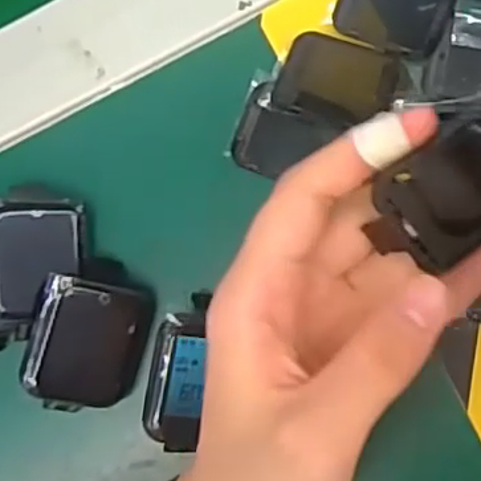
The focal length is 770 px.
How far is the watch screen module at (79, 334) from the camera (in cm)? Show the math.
Edge pixels: (102, 282), (66, 411)
Real span ~ 4.6 cm
Span in pixels = sqrt((102 - 66)**2 + (411 - 282)**2) = 134 px
Depth = focal length * real span / span in pixels = 770 * 4.6 / 134 = 26.4 cm
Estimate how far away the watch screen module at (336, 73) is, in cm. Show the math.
Edge pixels: (282, 62), (395, 98)
Real span ~ 4.2 cm
Span in pixels = sqrt((395 - 282)**2 + (98 - 62)**2) = 119 px
Depth = focal length * real span / span in pixels = 770 * 4.2 / 119 = 27.2 cm
